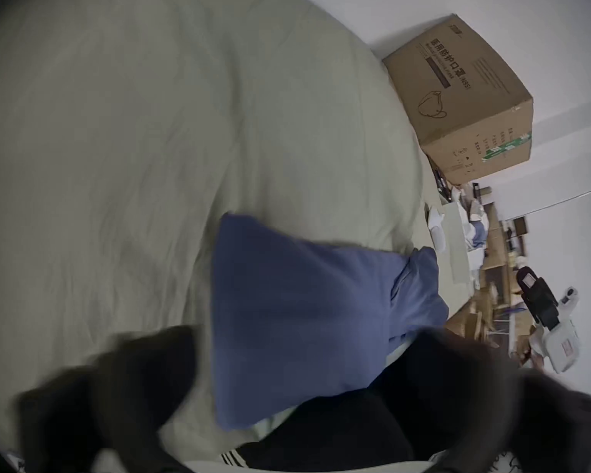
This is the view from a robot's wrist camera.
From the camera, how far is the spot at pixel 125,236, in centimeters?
Around 13.4 centimeters.

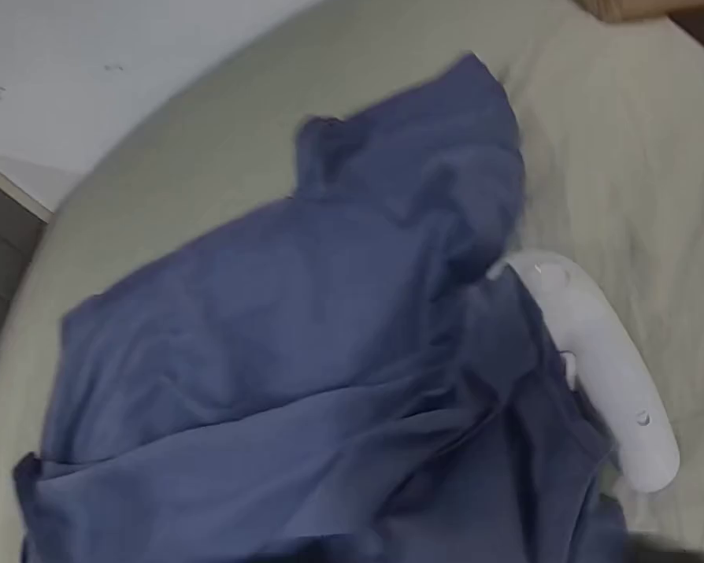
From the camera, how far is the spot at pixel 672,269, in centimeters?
Around 18.9 centimeters.

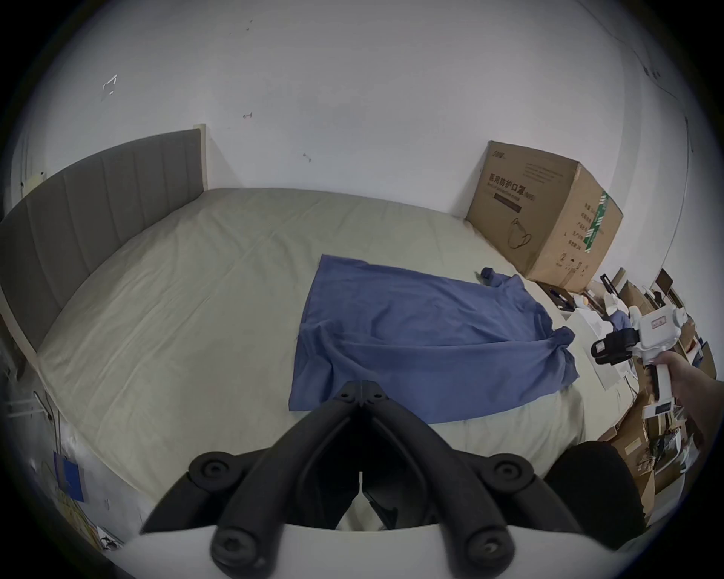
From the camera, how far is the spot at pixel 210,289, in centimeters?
Around 35.3 centimeters.

